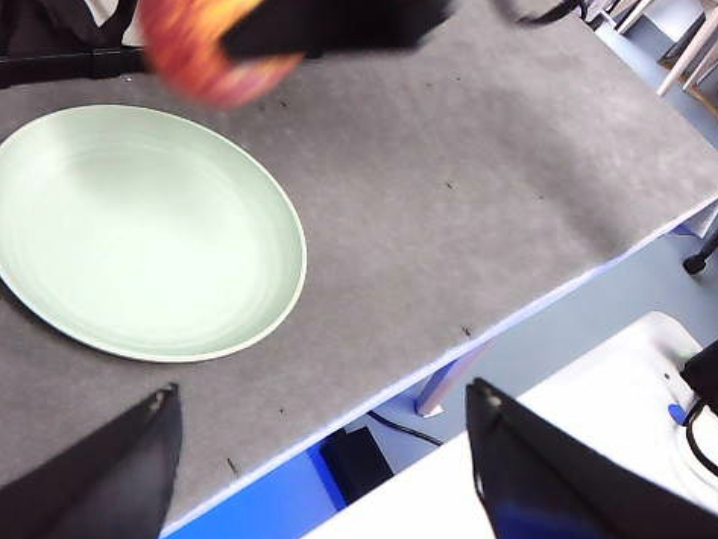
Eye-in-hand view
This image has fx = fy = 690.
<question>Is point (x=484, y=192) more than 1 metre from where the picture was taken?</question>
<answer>nope</answer>
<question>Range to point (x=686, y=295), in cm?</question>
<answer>224.6</answer>
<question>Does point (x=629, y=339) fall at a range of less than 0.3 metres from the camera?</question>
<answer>nope</answer>
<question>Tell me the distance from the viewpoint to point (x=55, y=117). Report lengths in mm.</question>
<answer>431</answer>
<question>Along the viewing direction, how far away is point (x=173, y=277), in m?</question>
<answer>0.423</answer>
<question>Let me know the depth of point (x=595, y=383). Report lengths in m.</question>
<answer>0.555</answer>
